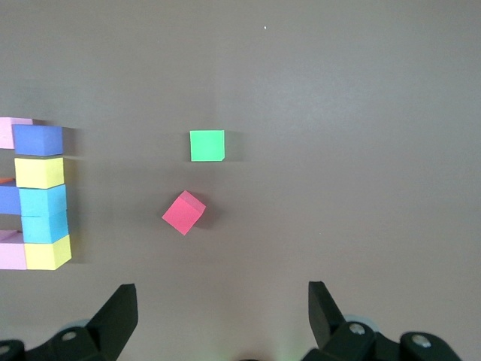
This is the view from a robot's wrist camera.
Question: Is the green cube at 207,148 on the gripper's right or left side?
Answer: left

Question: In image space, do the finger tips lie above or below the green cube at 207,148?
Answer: below

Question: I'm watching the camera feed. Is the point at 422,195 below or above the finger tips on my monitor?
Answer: above

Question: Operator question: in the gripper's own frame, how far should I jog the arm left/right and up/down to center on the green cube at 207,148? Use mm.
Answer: left by 53 / up by 77

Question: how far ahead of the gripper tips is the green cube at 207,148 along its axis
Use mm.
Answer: 420

